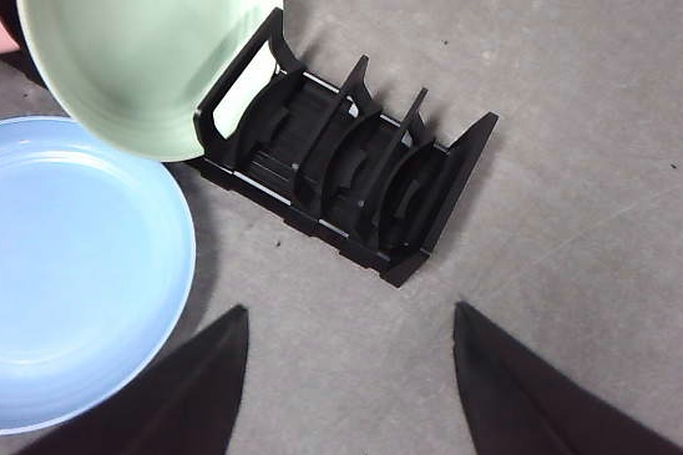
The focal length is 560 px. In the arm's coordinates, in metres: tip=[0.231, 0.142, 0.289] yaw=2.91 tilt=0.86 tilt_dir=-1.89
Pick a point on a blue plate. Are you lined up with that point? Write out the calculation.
Blue plate: at (47, 272)
Going straight down, the gripper lands at: (302, 430)
Error right in the picture ≈ -0.171 m
Error up in the picture ≈ 0.091 m
Picture right, in the arm's axes = (cos(yaw), sin(yaw)) = (cos(2.91), sin(2.91)) = (-0.973, 0.230)
Picture up, in the arm's axes = (-sin(yaw), cos(yaw)) = (-0.230, -0.973)
Move = error right × picture right + error up × picture up = -0.171 × (-0.973, 0.230) + 0.091 × (-0.230, -0.973) = (0.145, -0.128) m
Target = tip + move = (0.231, 0.142) + (0.145, -0.128) = (0.376, 0.014) m
Distance to move = √(0.145² + (-0.128)²) = 0.193 m
Lined up (within 0.02 m)? 0.193 ≥ 0.02, so no
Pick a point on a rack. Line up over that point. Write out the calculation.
Rack: at (352, 163)
Going straight down, the gripper lands at: (302, 430)
Error right in the picture ≈ 0.027 m
Error up in the picture ≈ 0.185 m
Picture right, in the arm's axes = (cos(yaw), sin(yaw)) = (cos(2.91), sin(2.91)) = (-0.973, 0.230)
Picture up, in the arm's axes = (-sin(yaw), cos(yaw)) = (-0.230, -0.973)
Move = error right × picture right + error up × picture up = 0.027 × (-0.973, 0.230) + 0.185 × (-0.230, -0.973) = (-0.069, -0.174) m
Target = tip + move = (0.231, 0.142) + (-0.069, -0.174) = (0.162, -0.032) m
Distance to move = √((-0.069)² + (-0.174)²) = 0.187 m
Lined up before moving (within 0.02 m)? 0.187 ≥ 0.02, so no
